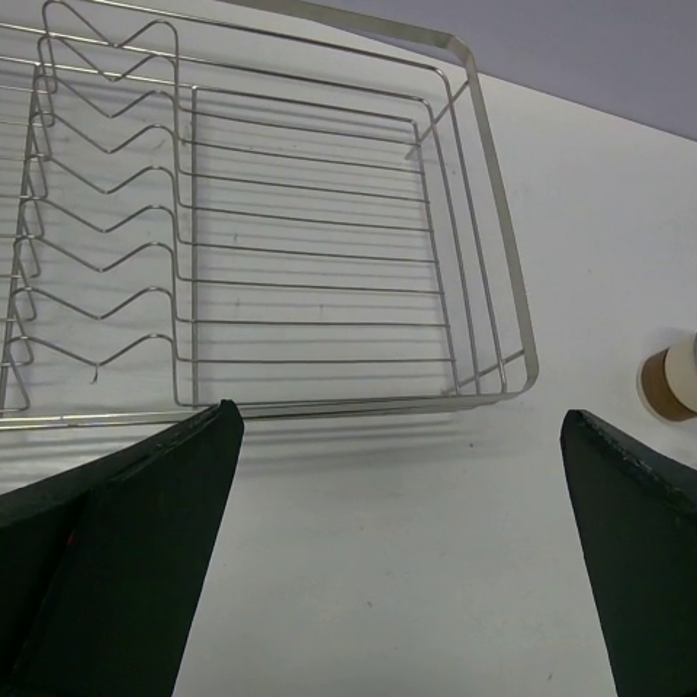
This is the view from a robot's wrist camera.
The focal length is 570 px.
How far does the camera sit from the brown cup near <693, 384>?
48.0 cm
What lateral offset do the fingertips have to make up to be aligned with the dish rack near <251, 211>?
left: 13.7 cm
By how much, and which way, is the brown cup near <693, 384> off to the side of the gripper?
right: 23.4 cm
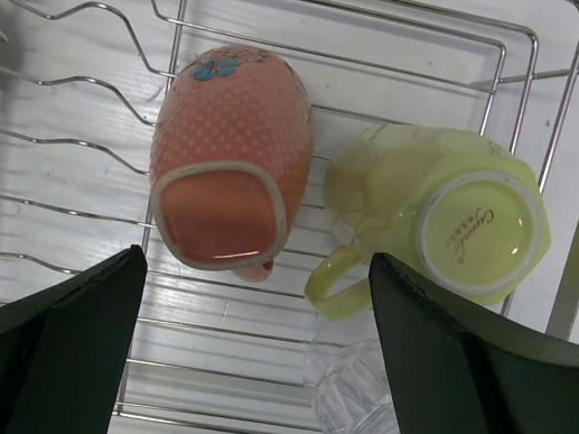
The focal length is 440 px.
How far does the camera sit from the dish rack near <94, 20>?
27.2 cm
What lateral offset do the fingertips have to make up to be aligned with the dish rack near <94, 20>?
left: 10.9 cm
By how much, and which way, is the pale yellow-green mug near <438, 199> off to the side of the gripper?
right: 6.5 cm
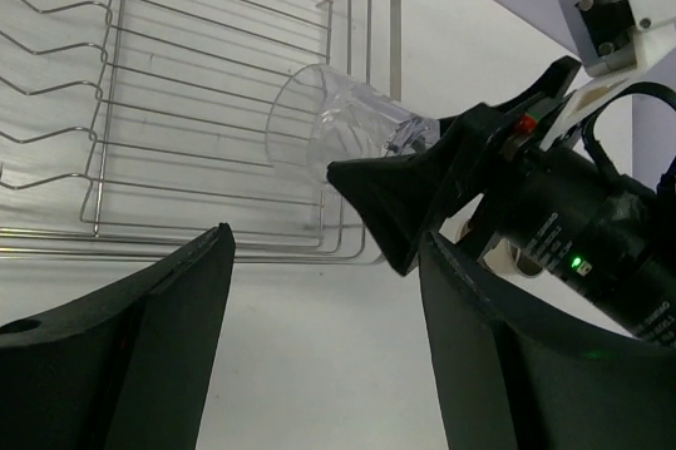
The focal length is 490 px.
How far does the camera sit from the dish rack near <133, 18>?
41.3 cm
What lateral offset do the fingertips have to make up to be aligned with the dish rack near <133, 18>?
left: 17.6 cm
